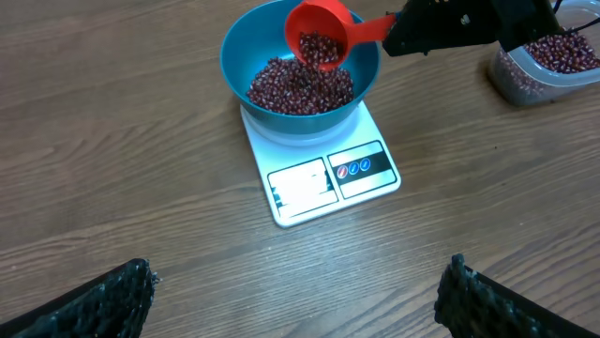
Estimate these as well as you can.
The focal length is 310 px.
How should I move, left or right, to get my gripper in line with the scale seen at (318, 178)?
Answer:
right
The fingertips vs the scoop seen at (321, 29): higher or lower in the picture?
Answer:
Lower
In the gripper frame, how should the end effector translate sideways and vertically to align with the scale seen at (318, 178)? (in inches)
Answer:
0.8 to the right / 3.5 down
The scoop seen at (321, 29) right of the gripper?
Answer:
Yes
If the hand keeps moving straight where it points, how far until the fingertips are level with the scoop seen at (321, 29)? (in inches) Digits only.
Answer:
9.2
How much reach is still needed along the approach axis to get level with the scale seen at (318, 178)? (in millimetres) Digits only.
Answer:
237
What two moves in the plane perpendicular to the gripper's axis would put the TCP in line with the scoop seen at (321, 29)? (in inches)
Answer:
0.7 to the right / 2.6 up
